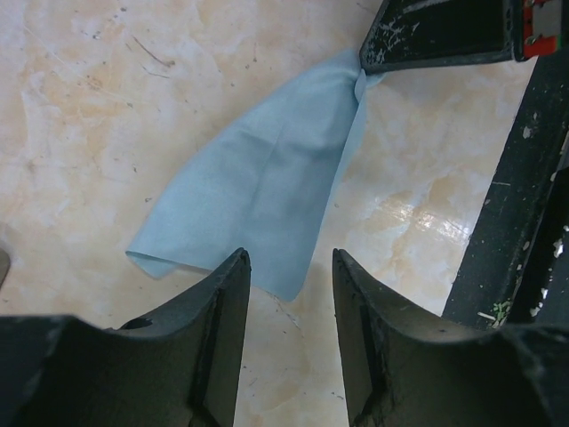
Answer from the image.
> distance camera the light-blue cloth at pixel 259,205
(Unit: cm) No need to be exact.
The light-blue cloth at pixel 259,205 has a depth from the camera of 17 cm.
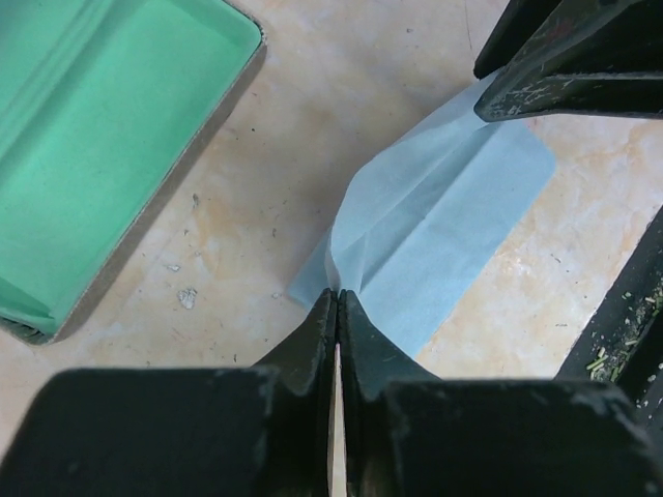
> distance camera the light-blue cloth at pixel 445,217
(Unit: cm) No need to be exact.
The light-blue cloth at pixel 445,217 has a depth from the camera of 19 cm.
